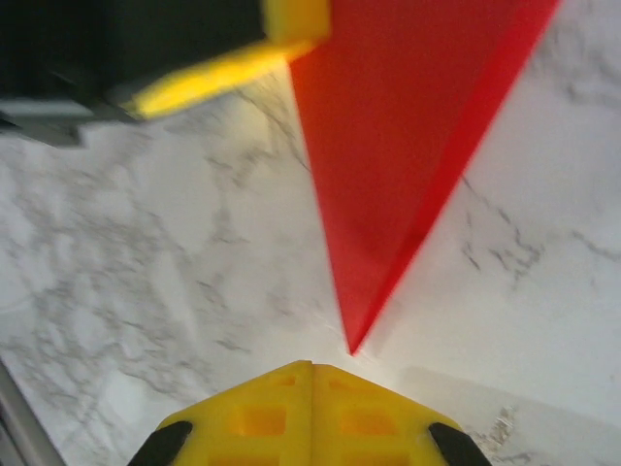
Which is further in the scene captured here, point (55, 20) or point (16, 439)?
point (16, 439)

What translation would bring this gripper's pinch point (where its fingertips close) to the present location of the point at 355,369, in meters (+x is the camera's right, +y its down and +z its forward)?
(0.013, 0.005, 0.023)

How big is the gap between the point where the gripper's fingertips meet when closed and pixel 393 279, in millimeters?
36

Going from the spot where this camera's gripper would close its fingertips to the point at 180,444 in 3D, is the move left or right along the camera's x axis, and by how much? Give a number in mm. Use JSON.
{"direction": "left", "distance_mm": 20}

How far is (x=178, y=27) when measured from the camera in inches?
3.09

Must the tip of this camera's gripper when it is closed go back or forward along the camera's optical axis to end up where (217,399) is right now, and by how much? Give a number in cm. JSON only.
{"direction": "back", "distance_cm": 2.2}

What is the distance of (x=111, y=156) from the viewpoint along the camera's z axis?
18.2 centimetres

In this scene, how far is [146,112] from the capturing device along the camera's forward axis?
0.327 feet

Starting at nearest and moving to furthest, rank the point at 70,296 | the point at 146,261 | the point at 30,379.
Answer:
the point at 146,261, the point at 70,296, the point at 30,379

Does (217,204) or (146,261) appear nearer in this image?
(217,204)

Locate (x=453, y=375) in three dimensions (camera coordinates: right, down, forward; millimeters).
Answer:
(38, 37, 101)

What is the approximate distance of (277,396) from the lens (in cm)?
7.3

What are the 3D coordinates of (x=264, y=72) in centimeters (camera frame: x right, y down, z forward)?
(-1.6, -5.7, 13.1)

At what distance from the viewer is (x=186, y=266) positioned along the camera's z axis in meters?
0.155

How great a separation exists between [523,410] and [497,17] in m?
0.094

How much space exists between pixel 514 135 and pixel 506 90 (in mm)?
11

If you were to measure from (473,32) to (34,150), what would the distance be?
24.2 cm

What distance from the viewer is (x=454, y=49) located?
3.57 inches

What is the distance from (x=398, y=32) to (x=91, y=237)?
0.566 feet

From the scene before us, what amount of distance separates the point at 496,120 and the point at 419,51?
1.01 inches

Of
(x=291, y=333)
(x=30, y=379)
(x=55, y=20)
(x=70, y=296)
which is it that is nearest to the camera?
(x=55, y=20)

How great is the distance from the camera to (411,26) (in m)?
0.096

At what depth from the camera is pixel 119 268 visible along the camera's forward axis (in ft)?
0.591

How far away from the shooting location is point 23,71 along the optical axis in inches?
2.91

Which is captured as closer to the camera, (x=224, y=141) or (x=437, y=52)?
(x=437, y=52)

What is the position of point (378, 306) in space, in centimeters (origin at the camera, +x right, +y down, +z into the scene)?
(2.0, 2.0, 11.1)

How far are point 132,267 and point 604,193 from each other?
17.5 cm
